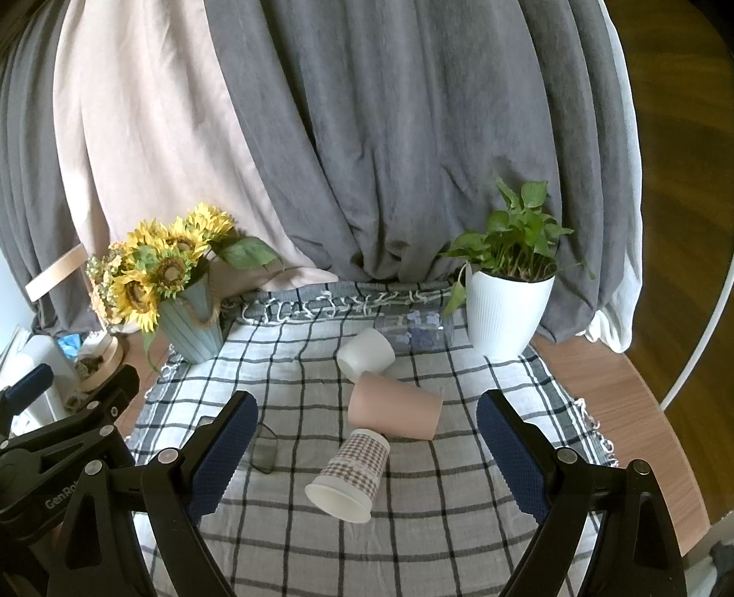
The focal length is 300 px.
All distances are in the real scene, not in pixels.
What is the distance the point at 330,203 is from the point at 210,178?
0.753 feet

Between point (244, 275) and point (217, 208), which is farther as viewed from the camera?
point (244, 275)

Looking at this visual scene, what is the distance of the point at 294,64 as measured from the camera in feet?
1.193

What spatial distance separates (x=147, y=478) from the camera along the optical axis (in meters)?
0.051

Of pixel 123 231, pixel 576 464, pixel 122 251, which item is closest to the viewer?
pixel 576 464

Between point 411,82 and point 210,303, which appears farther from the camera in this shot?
point 210,303

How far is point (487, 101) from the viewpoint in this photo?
35.6 centimetres

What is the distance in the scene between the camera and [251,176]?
53.2 cm

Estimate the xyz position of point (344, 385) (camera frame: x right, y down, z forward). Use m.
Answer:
(-0.034, 0.130, 0.435)

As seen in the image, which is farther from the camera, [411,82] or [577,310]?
[577,310]

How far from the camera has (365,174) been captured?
1.563 feet

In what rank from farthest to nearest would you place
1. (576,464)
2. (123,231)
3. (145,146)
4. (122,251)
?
1. (123,231)
2. (145,146)
3. (122,251)
4. (576,464)

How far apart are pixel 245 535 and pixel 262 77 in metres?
0.626

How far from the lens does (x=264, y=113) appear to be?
0.395 meters

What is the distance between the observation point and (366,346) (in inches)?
16.49

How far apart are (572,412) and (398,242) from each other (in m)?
0.397

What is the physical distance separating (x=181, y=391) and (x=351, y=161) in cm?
49.2

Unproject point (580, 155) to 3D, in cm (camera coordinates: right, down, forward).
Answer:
(30.0, -20.5, 30.5)

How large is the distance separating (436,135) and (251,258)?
374mm

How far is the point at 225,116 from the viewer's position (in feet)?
1.497

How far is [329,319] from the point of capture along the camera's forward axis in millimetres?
576

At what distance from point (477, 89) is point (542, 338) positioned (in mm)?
439

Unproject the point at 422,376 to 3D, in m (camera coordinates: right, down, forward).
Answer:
(0.085, 0.118, 0.438)
